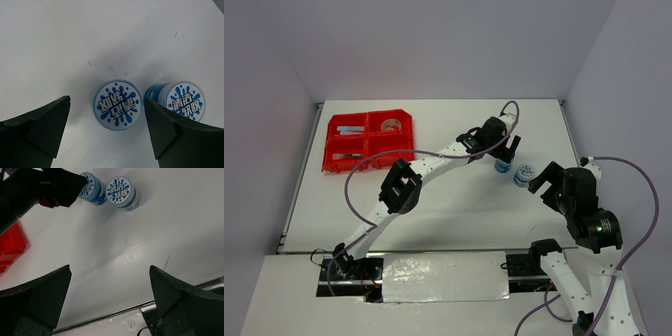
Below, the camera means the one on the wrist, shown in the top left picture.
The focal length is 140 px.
(1) How far is the round blue-white tub near (117, 105) in front of your fingers, counting only the direction they point?
Solution: The round blue-white tub near (117, 105): 6mm.
(2) Relative to my gripper, is the round blue-white tub near (117, 105) on the left or the right?
Solution: Hmm, right.
